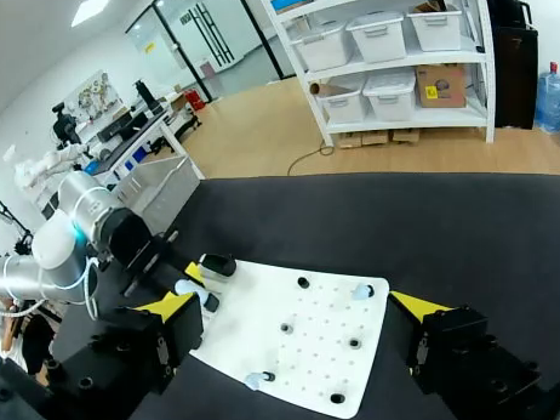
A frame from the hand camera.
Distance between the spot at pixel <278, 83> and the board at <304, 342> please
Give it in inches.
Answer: 144.6 in
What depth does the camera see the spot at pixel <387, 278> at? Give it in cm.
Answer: 26.3 cm
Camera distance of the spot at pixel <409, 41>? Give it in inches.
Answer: 44.7 in
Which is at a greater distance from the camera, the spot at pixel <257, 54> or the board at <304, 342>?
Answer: The spot at pixel <257, 54>
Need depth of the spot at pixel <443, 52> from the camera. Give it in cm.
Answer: 95.5 cm
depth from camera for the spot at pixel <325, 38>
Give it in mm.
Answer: 1153 mm
